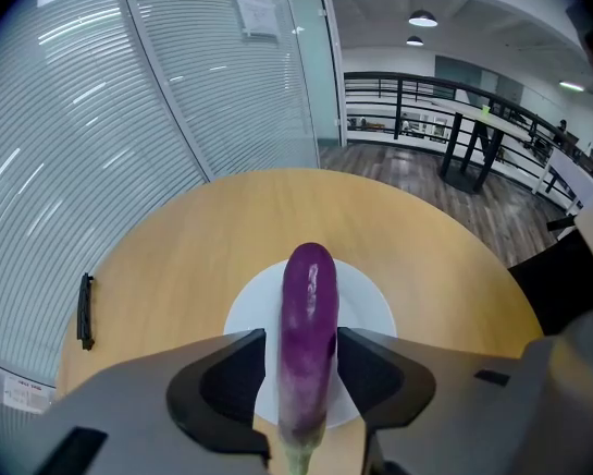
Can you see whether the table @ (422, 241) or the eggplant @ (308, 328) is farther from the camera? The table, it's more distant.
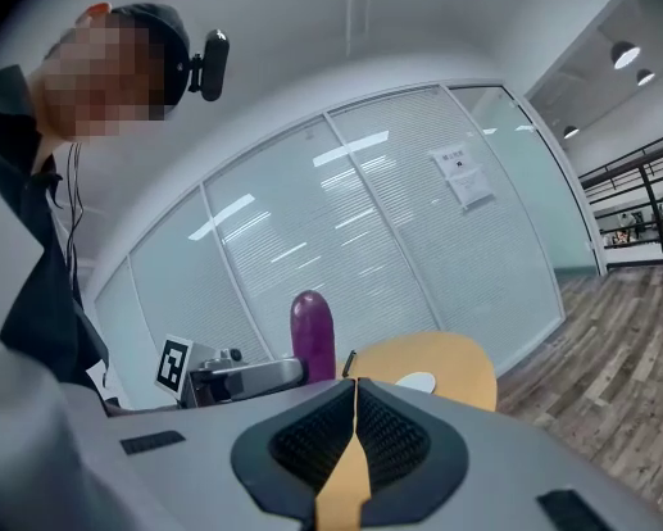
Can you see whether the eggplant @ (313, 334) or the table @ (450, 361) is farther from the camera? The table, it's more distant.
